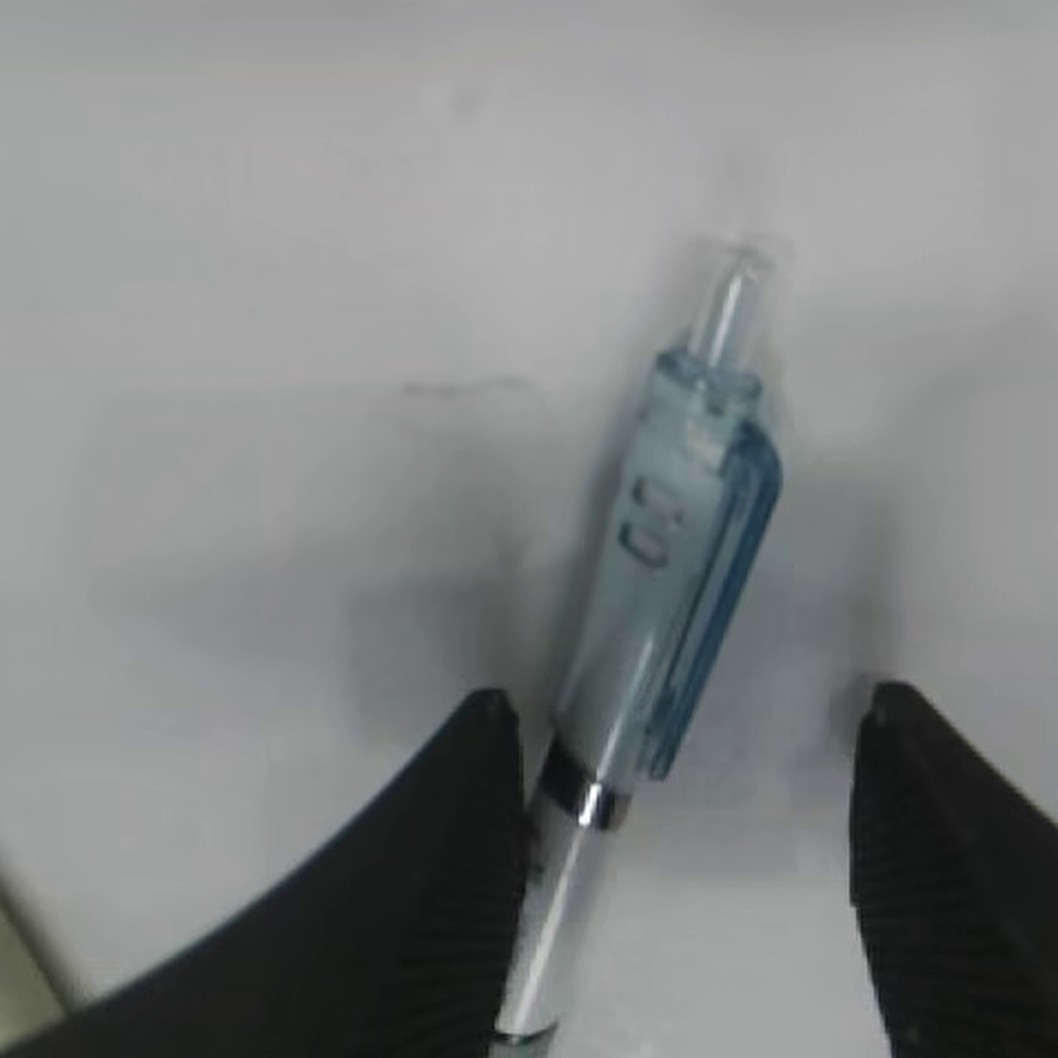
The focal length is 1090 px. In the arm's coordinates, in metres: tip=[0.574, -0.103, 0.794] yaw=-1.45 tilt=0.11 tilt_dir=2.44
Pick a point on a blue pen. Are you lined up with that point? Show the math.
Blue pen: pixel (668, 602)
Spot straight below the gripper: (682, 719)
Error right in the image ≈ -0.002 m
Error up in the image ≈ 0.017 m
Image right, in the arm's axes = (cos(yaw), sin(yaw)) = (cos(-1.45), sin(-1.45)) = (0.121, -0.993)
Image up, in the arm's axes = (-sin(yaw), cos(yaw)) = (0.993, 0.121)
Move = error right × image right + error up × image up = -0.002 × (0.121, -0.993) + 0.017 × (0.993, 0.121) = (0.017, 0.004) m
Target = tip + move = (0.574, -0.103) + (0.017, 0.004) = (0.591, -0.099) m
Distance to move = √(0.017² + 0.004²) = 0.017 m
Lined up (within 0.02 m)? 0.017 < 0.02, so yes
